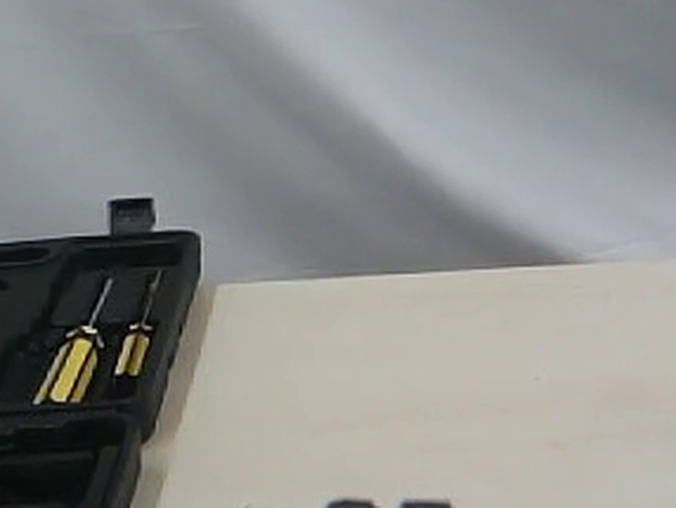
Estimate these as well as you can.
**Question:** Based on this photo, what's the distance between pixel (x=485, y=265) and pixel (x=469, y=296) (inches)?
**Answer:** about 7.6 inches

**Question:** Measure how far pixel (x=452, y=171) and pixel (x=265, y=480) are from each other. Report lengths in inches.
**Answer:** about 14.6 inches

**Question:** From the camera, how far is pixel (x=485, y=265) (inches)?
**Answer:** about 33.8 inches

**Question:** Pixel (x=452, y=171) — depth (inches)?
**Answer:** about 32.7 inches

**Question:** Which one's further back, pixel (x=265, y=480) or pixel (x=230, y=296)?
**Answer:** pixel (x=230, y=296)

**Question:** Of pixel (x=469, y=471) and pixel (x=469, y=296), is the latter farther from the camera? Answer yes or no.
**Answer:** yes

